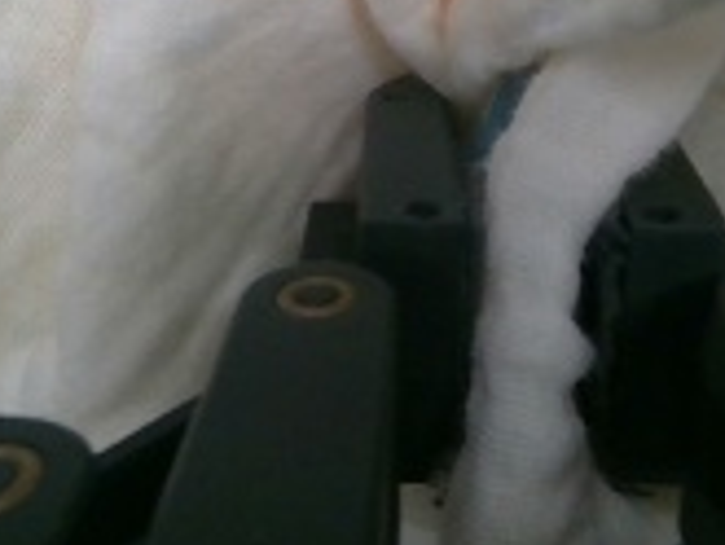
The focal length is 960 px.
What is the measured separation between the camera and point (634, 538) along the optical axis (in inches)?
3.61

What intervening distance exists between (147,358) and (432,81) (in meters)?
0.051

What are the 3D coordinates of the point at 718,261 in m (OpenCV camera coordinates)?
(0.031, -0.001, 0.081)

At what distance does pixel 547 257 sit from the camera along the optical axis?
0.086 meters

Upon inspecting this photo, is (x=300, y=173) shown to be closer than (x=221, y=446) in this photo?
No

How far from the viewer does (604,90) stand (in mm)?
89

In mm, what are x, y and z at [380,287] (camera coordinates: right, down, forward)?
(2, 1, 78)

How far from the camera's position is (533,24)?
9.1cm

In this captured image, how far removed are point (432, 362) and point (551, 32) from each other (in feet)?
0.110

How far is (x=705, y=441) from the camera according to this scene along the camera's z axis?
8.2cm

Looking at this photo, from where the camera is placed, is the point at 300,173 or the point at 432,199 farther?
the point at 300,173

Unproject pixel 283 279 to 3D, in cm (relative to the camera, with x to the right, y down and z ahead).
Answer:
(-0.6, 0.0, 8.0)

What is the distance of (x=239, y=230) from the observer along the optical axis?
124 millimetres

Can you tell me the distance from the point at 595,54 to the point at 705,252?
22 millimetres

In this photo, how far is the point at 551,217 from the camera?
0.283ft

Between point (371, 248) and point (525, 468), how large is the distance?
0.024 meters

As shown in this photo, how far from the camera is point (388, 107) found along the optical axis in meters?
0.102

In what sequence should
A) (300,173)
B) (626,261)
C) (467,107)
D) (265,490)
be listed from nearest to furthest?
1. (265,490)
2. (626,261)
3. (467,107)
4. (300,173)

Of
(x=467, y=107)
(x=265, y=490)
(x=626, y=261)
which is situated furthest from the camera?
(x=467, y=107)

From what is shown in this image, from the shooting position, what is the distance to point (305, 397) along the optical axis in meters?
0.067
